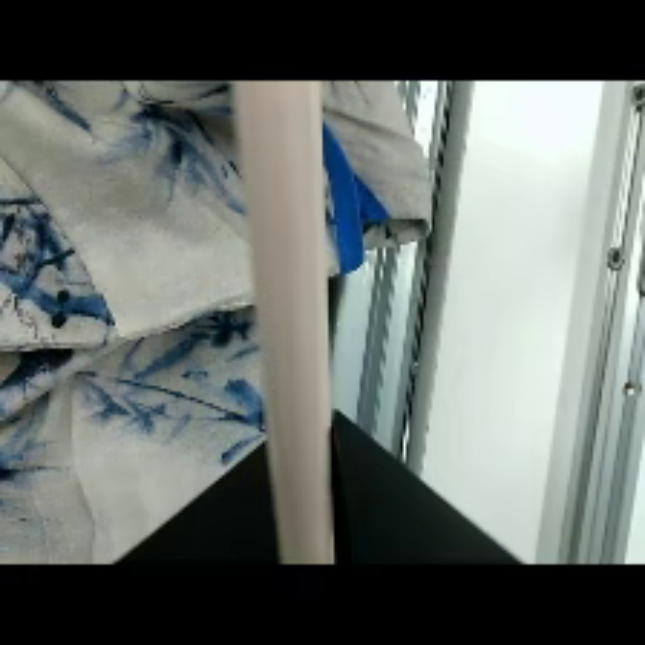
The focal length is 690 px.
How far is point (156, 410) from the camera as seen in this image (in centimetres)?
25.0

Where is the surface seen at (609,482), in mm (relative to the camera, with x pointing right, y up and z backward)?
(134, -65, -300)

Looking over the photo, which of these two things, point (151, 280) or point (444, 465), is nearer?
point (151, 280)

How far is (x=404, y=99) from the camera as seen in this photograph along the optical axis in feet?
0.915

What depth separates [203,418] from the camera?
0.248m

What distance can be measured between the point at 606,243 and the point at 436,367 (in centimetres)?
9.3

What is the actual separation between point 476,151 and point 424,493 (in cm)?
22.8

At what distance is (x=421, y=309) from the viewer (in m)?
0.290

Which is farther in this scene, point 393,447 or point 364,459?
point 393,447

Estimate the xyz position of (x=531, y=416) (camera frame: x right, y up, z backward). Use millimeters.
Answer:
(99, -36, -299)

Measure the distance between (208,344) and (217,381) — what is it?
0.57 inches

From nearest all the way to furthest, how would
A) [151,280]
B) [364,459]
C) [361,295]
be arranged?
1. [364,459]
2. [151,280]
3. [361,295]

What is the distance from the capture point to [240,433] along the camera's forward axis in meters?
0.245

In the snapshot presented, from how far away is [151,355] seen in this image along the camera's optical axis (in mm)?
253

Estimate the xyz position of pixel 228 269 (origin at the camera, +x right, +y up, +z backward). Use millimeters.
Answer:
(-23, 21, -224)

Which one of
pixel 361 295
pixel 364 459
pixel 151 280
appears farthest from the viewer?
pixel 361 295

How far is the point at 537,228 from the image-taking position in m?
0.291

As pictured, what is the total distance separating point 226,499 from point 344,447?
0.060 ft

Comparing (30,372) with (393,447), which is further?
(393,447)

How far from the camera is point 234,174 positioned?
0.730 feet

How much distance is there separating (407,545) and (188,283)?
160 millimetres

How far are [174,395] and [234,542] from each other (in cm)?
18.2

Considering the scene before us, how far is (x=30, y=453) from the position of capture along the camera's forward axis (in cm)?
22.8
